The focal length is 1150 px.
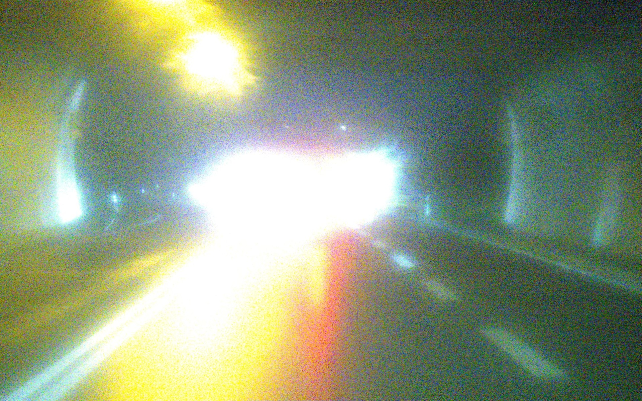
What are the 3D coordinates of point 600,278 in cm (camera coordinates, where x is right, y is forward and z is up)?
(455, 1854, -132)

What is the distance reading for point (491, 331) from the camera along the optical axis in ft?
38.9

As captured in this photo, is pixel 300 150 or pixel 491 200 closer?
pixel 300 150

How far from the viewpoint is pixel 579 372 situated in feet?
30.9

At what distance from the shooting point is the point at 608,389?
877 cm

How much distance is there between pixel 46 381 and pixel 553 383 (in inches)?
151

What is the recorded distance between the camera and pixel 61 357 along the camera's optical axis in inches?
368

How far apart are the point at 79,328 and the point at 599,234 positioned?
18.7 meters

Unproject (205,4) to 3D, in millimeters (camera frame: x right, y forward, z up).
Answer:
(-2230, 22537, 3761)

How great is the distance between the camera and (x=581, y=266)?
20.9 m

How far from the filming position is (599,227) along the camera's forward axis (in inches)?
1043

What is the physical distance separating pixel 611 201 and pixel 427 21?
6.24 meters

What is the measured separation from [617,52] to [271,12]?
23.1 ft

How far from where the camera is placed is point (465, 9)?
2160cm

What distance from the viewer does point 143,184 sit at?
55.0m

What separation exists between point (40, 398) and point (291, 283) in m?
20.6

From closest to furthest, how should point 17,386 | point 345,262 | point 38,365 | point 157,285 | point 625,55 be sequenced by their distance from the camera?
point 17,386
point 38,365
point 157,285
point 625,55
point 345,262

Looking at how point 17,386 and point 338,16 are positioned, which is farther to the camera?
point 338,16

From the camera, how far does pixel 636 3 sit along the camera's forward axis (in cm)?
1989

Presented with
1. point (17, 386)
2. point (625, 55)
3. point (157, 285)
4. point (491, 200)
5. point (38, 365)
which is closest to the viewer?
point (17, 386)

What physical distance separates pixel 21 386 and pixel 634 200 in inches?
682

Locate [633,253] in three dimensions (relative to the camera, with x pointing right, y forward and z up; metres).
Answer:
(6.27, 22.80, -1.13)
